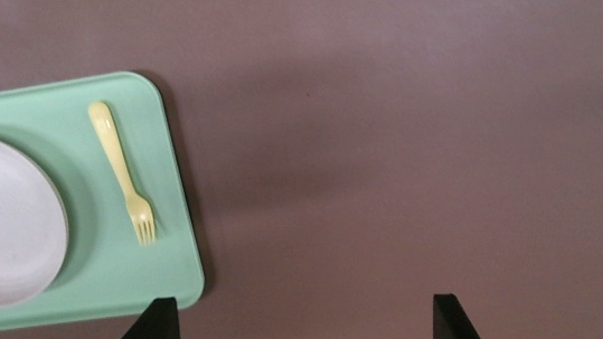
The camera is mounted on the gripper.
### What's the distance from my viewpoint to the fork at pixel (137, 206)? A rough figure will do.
47 cm

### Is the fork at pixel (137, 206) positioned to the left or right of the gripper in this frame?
Left

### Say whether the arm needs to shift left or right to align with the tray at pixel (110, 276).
Left

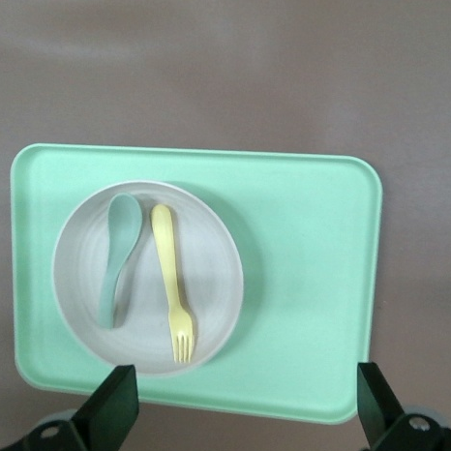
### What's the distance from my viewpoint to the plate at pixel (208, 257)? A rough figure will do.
38 cm

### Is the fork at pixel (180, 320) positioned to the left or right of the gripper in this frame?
Left

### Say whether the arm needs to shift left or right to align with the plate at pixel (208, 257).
Left

